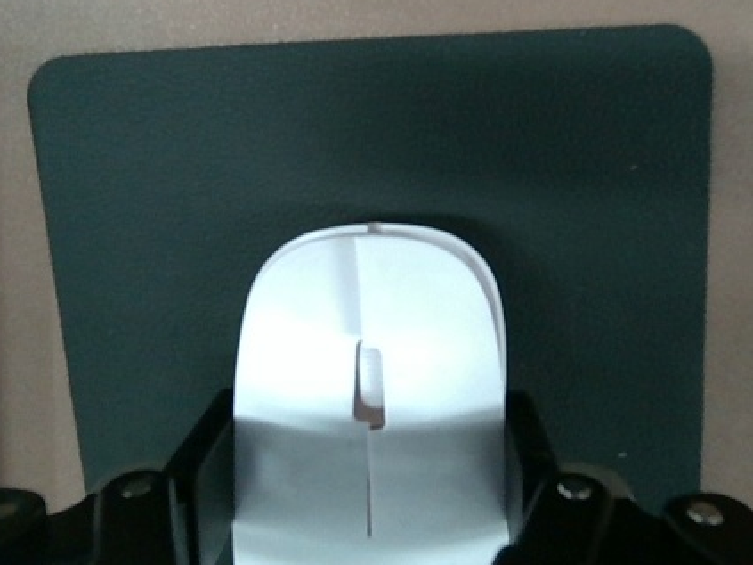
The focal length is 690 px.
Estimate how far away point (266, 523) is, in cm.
13.5
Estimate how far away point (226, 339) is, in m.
0.174
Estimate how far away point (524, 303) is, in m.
0.169
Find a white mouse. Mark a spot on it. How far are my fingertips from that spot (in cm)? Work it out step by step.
Where the fingertips would meet: pixel (373, 448), depth ≈ 16.4 cm
White mouse: pixel (369, 385), depth ≈ 13.4 cm
Ahead = object depth − fingertip depth = 13.4 − 16.4 = -3.0 cm
Right of the fingertips ≈ 0.1 cm
Down from the fingertips ≈ -2.4 cm
Distance = √(ahead² + right² + down²) = √((-3.0)² + 0.1² + (-2.4)²) = 3.8 cm
